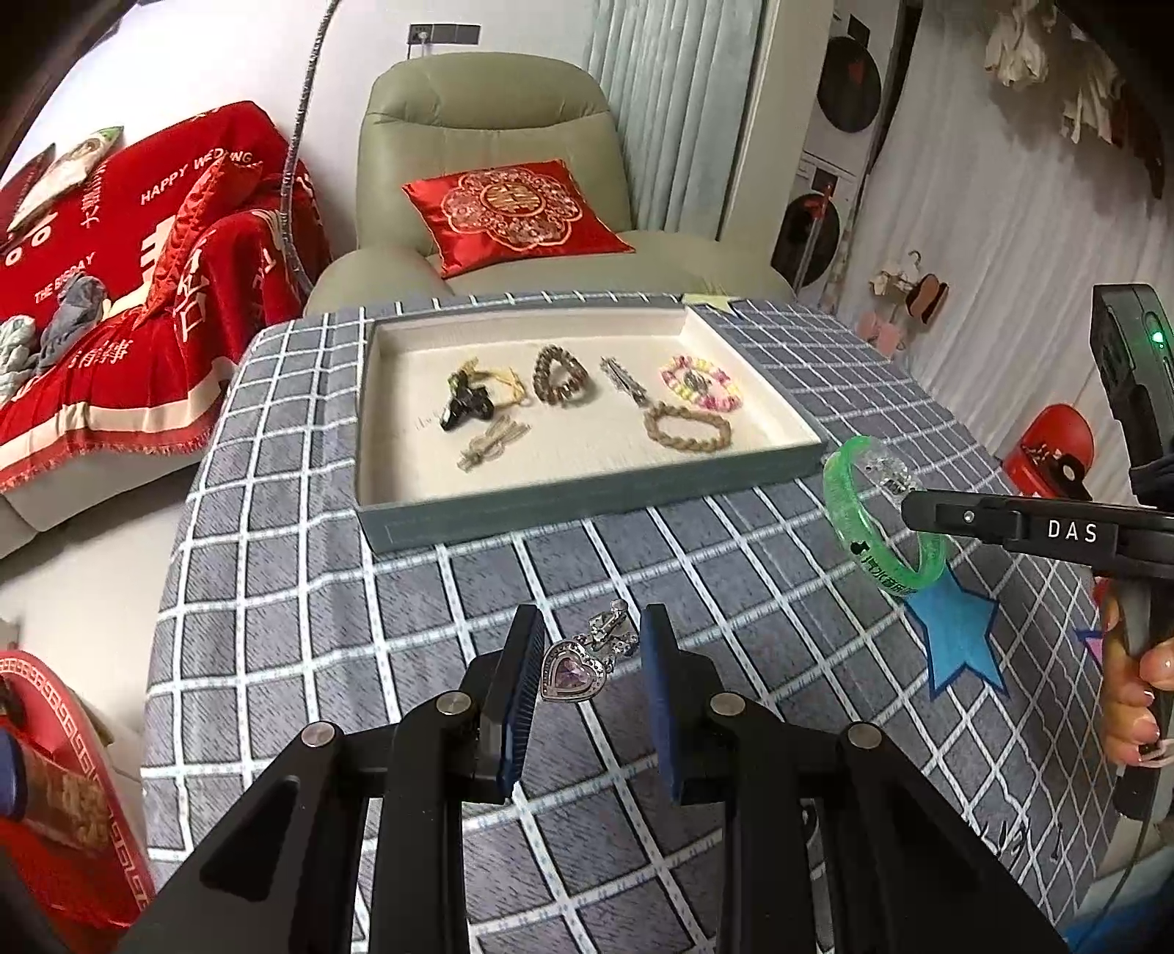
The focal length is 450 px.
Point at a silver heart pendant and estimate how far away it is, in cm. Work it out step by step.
Location: (577, 665)
Edge pixels: (574, 636), (606, 681)
Apparent span = sqrt((606 - 574)**2 + (681 - 636)**2) = 55 px
Actual span ~ 1.7 cm
Distance from the camera = focal length * actual span / apparent span = 450 * 1.7 / 55 = 13.9 cm
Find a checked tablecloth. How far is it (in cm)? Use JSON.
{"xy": [309, 624], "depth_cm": 17.9}
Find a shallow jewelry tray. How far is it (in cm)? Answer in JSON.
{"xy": [588, 507], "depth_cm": 23.6}
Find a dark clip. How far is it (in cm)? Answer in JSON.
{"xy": [464, 412], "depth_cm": 28.1}
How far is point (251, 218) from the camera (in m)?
0.534
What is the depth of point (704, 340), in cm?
39.0
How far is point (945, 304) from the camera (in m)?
1.548
